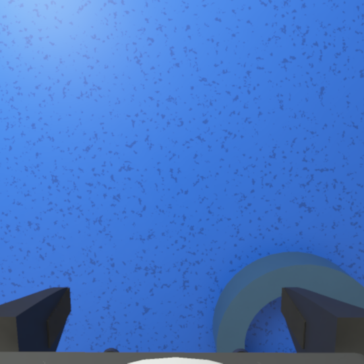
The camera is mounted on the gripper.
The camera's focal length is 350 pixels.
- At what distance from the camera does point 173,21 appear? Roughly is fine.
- 225 millimeters.
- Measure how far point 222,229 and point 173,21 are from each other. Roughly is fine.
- 144 millimeters.
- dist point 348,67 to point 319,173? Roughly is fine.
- 72 millimeters.
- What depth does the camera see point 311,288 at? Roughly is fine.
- 229 millimeters.
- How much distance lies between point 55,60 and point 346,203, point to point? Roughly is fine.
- 222 millimeters.
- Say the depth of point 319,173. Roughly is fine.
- 242 millimeters.
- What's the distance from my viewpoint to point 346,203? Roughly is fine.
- 246 millimeters.
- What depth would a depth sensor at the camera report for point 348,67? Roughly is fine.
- 232 millimeters.
